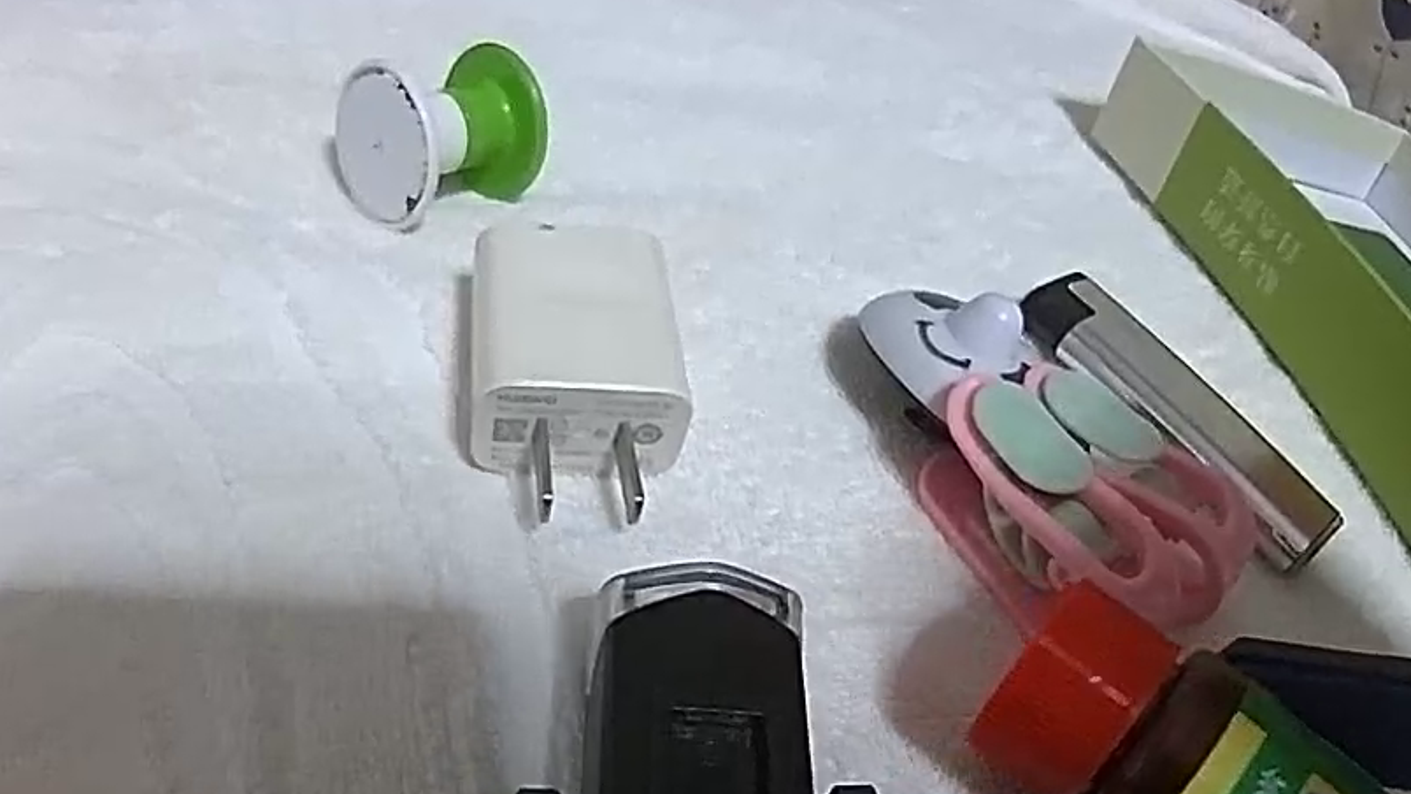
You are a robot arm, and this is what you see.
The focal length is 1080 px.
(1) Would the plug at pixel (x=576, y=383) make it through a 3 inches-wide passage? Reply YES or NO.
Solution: YES
